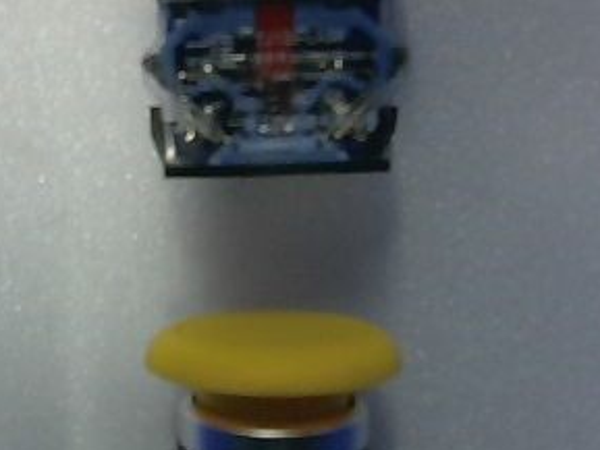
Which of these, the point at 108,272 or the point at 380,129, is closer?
the point at 380,129

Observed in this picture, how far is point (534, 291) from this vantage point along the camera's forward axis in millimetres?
171

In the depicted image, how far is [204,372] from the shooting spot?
0.471 ft

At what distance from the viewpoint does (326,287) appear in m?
0.168

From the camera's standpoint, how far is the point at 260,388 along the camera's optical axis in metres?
0.141

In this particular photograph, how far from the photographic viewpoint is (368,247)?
0.168 m

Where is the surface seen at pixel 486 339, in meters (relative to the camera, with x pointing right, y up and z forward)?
(0.033, -0.020, 0.171)

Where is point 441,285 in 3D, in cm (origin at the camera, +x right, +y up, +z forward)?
(2.4, -1.1, 17.0)

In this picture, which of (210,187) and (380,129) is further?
(210,187)

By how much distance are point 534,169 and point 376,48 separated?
0.046 metres

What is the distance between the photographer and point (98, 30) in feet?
0.531

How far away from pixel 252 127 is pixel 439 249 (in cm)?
4.9

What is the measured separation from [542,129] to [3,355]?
10.1 centimetres

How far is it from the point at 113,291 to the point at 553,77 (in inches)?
3.29

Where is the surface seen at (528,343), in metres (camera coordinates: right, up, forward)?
(0.040, -0.021, 0.171)

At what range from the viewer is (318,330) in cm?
15.7

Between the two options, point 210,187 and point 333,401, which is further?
point 210,187

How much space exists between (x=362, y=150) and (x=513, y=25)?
0.149ft

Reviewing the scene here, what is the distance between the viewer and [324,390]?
0.143 m

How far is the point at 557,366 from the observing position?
6.76 inches

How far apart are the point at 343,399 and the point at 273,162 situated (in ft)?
0.126
